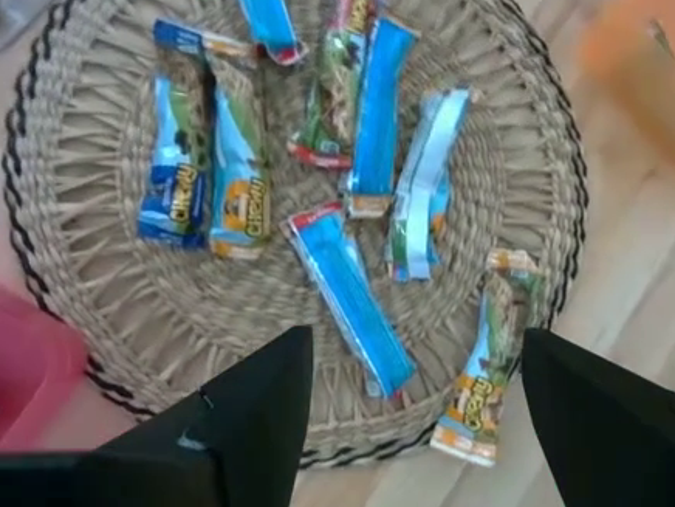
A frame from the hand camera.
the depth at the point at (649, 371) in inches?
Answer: 13.8 inches
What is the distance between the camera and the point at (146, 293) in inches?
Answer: 12.1 inches
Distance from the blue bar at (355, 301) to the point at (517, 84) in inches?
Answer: 7.8 inches
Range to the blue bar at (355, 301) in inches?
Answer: 11.8 inches
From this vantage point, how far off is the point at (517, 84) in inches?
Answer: 13.9 inches
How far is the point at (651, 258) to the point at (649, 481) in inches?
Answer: 14.0 inches
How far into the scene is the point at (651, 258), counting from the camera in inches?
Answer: 14.1 inches
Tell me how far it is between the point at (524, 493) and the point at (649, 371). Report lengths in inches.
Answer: 5.1 inches
